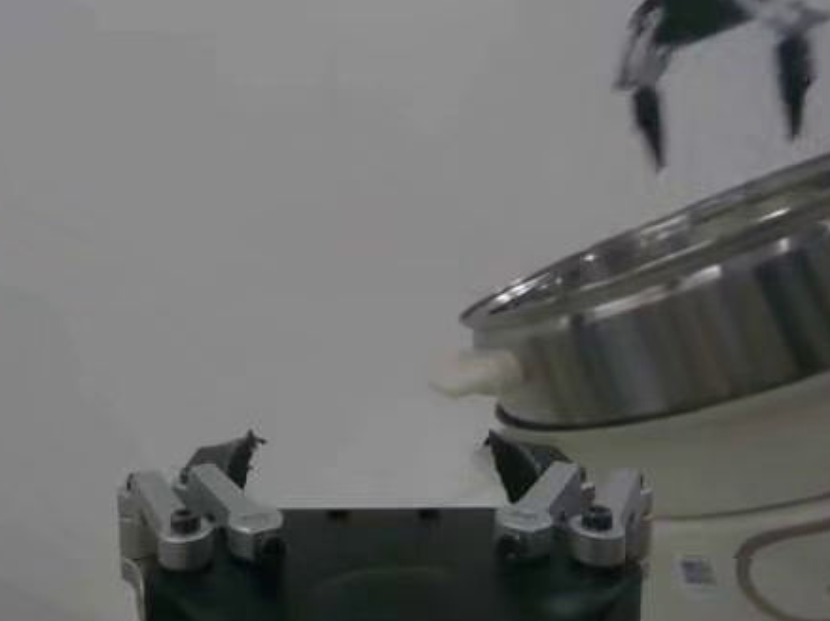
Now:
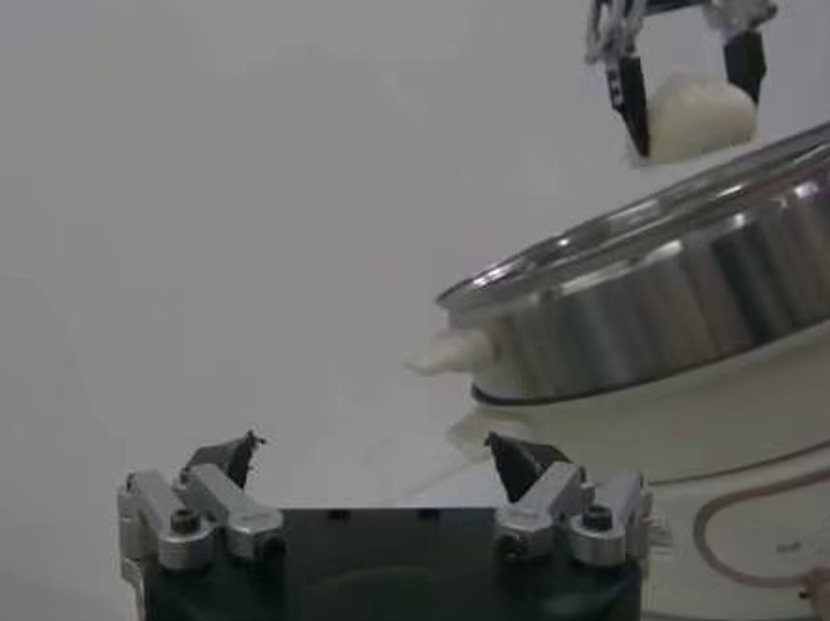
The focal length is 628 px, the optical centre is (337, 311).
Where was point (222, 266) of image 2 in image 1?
[236, 279]
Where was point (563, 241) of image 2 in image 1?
[590, 256]
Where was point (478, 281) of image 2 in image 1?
[502, 297]
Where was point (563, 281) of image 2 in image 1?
[596, 304]
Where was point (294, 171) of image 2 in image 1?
[310, 184]
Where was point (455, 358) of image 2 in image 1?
[482, 380]
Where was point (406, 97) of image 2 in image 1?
[423, 111]
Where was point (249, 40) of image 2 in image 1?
[265, 52]
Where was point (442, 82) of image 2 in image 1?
[459, 96]
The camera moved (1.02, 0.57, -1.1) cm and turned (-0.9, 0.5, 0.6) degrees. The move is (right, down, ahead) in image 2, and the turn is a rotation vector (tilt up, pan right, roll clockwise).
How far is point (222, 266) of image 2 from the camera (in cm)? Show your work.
Same point in image 1: (236, 279)
Lens distortion: small
With the camera's turn undone = (236, 279) rotated by (0.9, -0.5, -0.6) degrees = (230, 270)
Disparity in x = 230 − 222 = 8 px, too small to triangulate
Depth by eye ≈ 68.5 cm
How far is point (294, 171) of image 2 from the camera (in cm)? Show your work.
Same point in image 1: (310, 184)
Lens distortion: small
With the camera's turn undone = (310, 184) rotated by (0.9, -0.5, -0.6) degrees = (303, 174)
Disparity in x = 303 − 294 = 9 px, too small to triangulate
Depth by eye ≈ 69.8 cm
